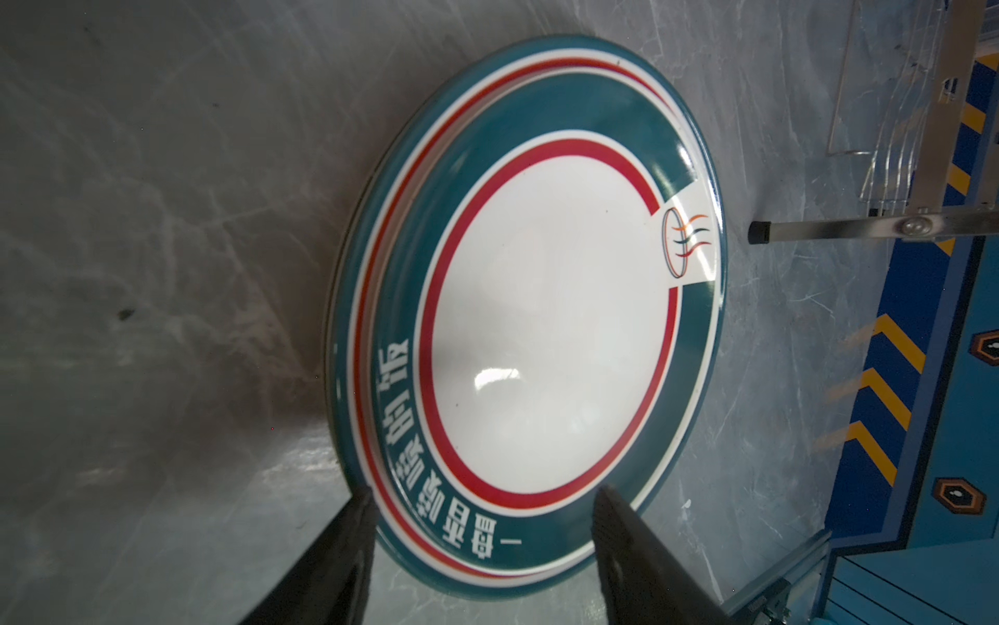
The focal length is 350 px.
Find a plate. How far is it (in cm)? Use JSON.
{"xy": [525, 315], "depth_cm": 13.7}
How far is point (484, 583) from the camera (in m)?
0.123
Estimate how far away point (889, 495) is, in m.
0.535
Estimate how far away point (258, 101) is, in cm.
9.5
